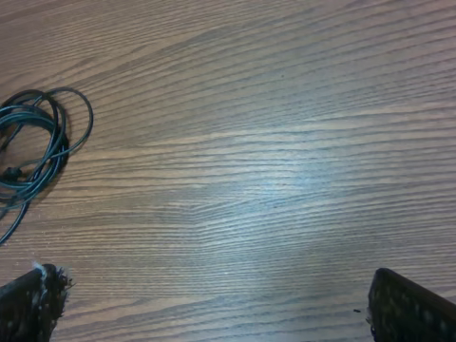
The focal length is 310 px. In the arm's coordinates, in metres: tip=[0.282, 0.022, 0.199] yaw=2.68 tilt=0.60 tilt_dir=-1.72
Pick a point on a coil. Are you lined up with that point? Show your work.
Coil: pixel (16, 153)
Spot straight below the gripper: (267, 236)
Offset right in the image ≈ -0.311 m
Offset up in the image ≈ 0.095 m
Image right, in the arm's axes = (cos(yaw), sin(yaw)) = (cos(2.68), sin(2.68)) = (-0.895, 0.445)
Image up, in the arm's axes = (-sin(yaw), cos(yaw)) = (-0.445, -0.895)
Move = offset right × image right + offset up × image up = -0.311 × (-0.895, 0.445) + 0.095 × (-0.445, -0.895) = (0.236, -0.223) m
Target = tip + move = (0.282, 0.022) + (0.236, -0.223) = (0.518, -0.201) m
Length of the move = √(0.236² + (-0.223)²) = 0.325 m
Lined up (within 0.02 m)? 0.325 ≥ 0.02, so no
